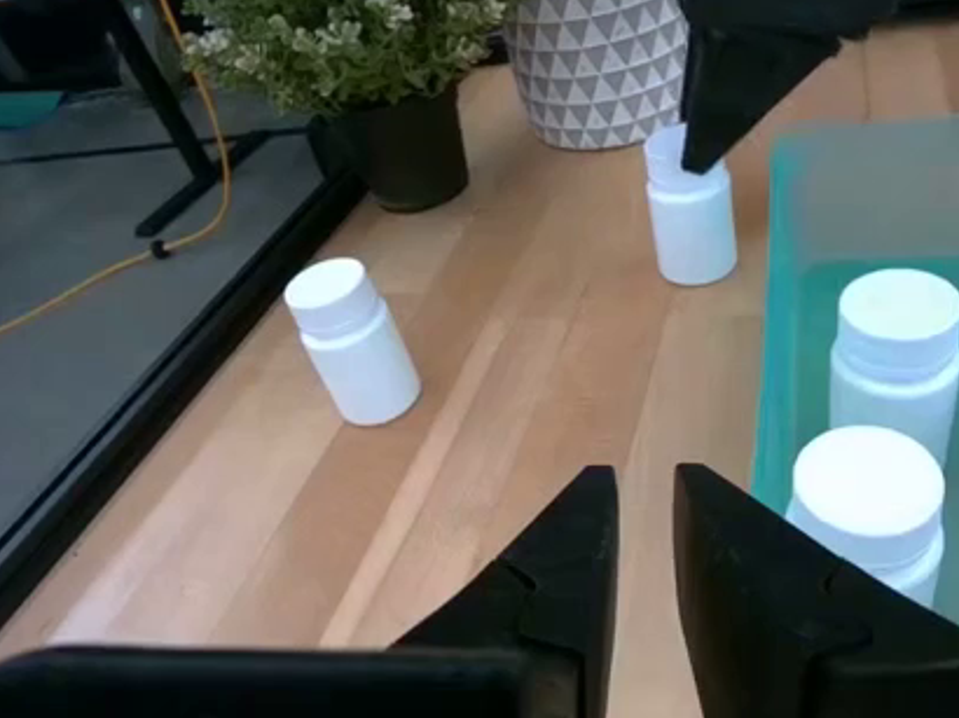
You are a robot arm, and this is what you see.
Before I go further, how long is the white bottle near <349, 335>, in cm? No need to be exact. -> 8 cm
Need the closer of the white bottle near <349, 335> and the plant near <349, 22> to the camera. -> the white bottle
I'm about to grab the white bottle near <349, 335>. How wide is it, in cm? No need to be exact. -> 4 cm
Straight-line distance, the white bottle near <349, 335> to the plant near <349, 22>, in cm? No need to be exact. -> 17 cm
